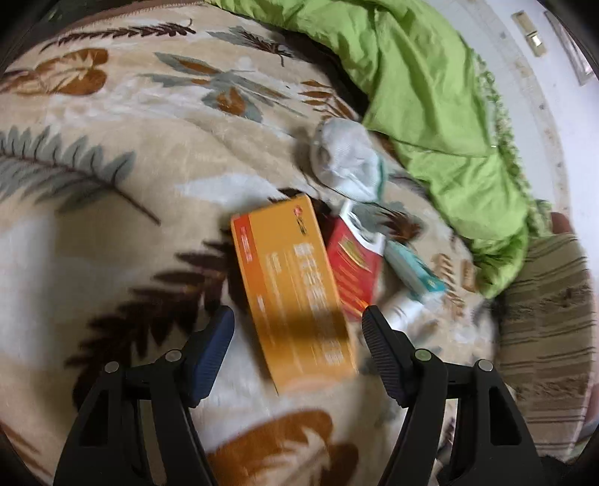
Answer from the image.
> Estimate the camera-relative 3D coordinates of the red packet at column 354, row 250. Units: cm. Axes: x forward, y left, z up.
[17.2, -4.3, -0.1]
